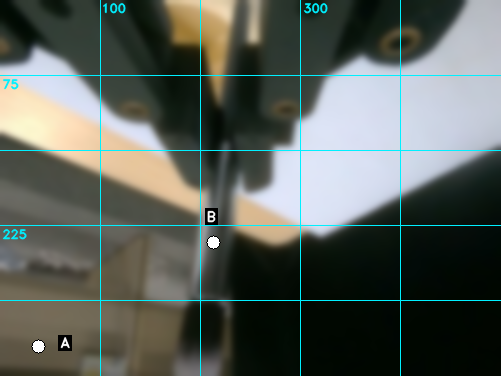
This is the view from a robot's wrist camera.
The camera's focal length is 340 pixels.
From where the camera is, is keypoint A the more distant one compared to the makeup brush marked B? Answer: yes
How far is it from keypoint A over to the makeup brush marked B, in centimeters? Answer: ~158 cm
